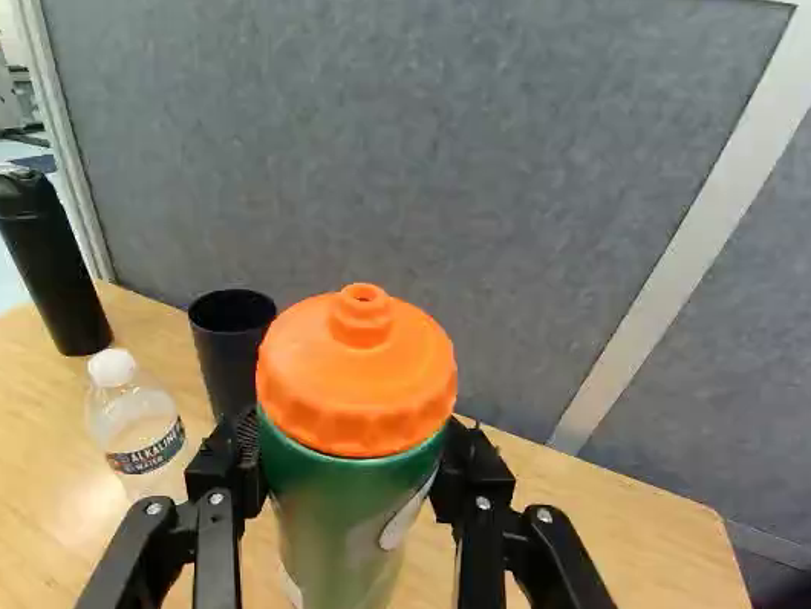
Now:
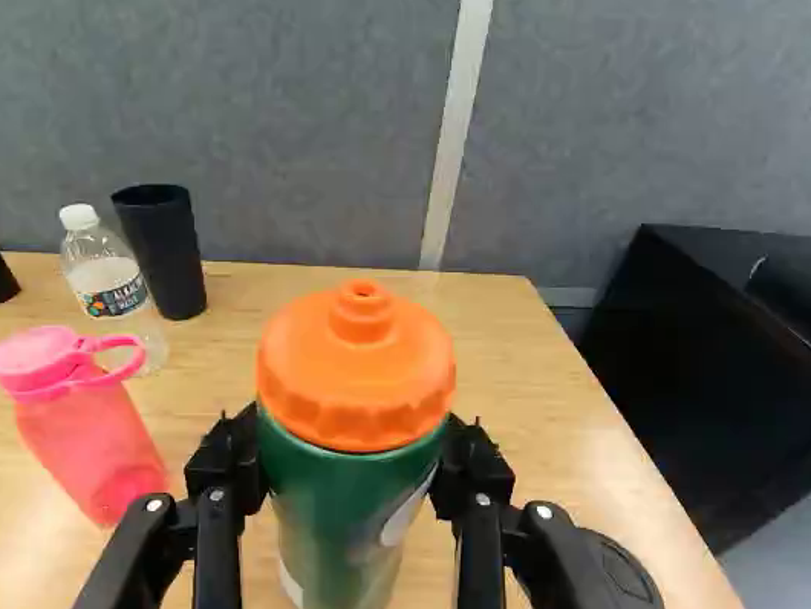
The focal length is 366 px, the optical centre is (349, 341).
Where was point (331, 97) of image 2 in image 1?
[488, 220]
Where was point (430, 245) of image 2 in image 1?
[576, 421]
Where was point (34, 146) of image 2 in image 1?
[166, 204]
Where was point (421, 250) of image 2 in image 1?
[559, 422]
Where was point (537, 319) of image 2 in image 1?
out of view
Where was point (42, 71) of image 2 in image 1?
[185, 138]
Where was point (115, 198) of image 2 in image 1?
[197, 311]
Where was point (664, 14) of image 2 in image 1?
out of view
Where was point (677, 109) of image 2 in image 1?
out of view
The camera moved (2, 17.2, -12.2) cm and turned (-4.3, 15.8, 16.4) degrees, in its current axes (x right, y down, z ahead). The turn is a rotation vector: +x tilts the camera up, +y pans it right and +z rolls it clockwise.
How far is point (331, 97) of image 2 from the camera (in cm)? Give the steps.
In image 1: (488, 220)
Lens distortion: small
With the camera's turn undone = (488, 220) rotated by (4.3, -15.8, -16.4) degrees = (343, 176)
Disparity in y = 176 - 97 = 79 px
Pixels from centre = 176 - 341 = -165 px
Depth = (focal length * move down - pixels from centre * move ahead) / disparity = (366 * 17.2 - (-165) * (-12.2)) / 79 = (6295.2 - 2013) / 79 = 4282.2 / 79 = 54.2 cm
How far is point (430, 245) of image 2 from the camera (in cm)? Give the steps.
In image 1: (576, 421)
Lens distortion: small
With the camera's turn undone = (576, 421) rotated by (4.3, -15.8, -16.4) degrees = (461, 340)
Disparity in y = 340 - 245 = 95 px
Pixels from centre = 340 - 341 = -1 px
Depth = (focal length * move down - pixels from centre * move ahead) / disparity = (366 * 17.2 - (-1) * (-12.2)) / 95 = (6295.2 - 12.2) / 95 = 6283 / 95 = 66.1 cm
